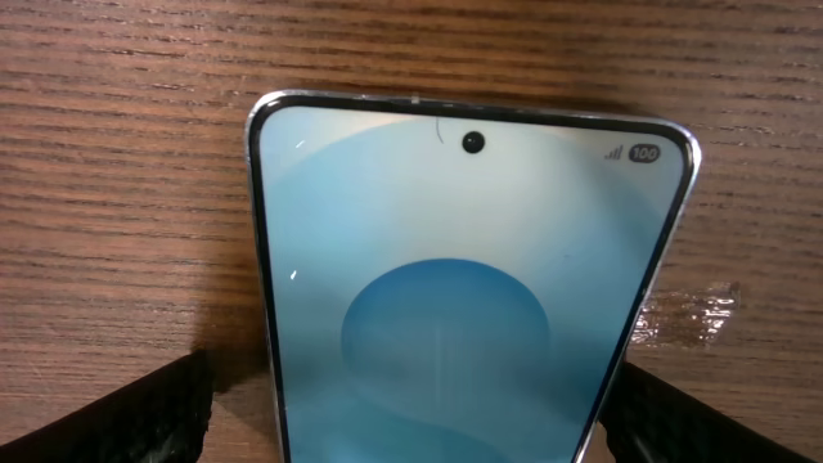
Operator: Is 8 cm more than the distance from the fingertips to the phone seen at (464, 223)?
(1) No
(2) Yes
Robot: (2) Yes
